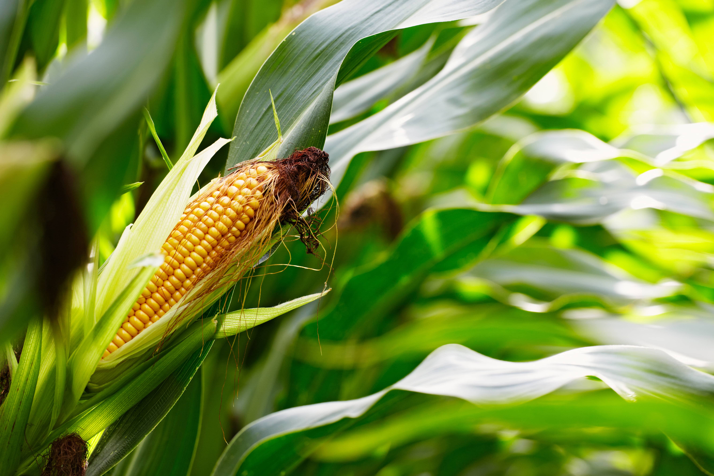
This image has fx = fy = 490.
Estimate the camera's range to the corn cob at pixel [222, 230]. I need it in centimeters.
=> ~28.5 centimeters.
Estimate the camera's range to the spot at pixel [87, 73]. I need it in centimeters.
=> ~17.2 centimeters.
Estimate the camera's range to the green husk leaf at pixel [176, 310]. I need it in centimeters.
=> ~27.4 centimeters.
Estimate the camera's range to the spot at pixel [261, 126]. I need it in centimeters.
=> ~34.5 centimeters.
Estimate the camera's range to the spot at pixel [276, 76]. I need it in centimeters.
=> ~35.6 centimeters.
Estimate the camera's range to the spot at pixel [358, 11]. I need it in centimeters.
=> ~35.9 centimeters.
